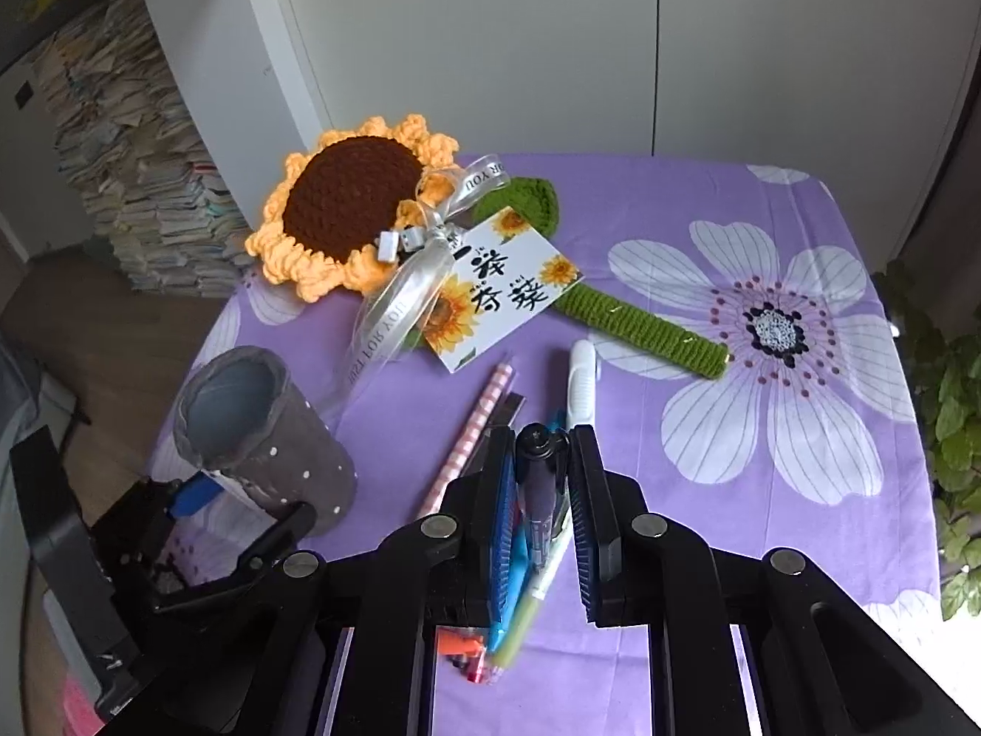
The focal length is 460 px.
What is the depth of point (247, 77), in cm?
51.4
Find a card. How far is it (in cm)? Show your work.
Pixel: (508, 273)
Edges: (424, 336), (545, 239)
Apparent size = √((545 - 424)² + (336 - 239)²) = 155 px
Actual size ≈ 10.7 cm
Depth = focal length × actual size / apparent size = 460 × 10.7 / 155 = 31.8 cm
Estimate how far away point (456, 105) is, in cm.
62.2
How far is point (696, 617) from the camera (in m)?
0.053
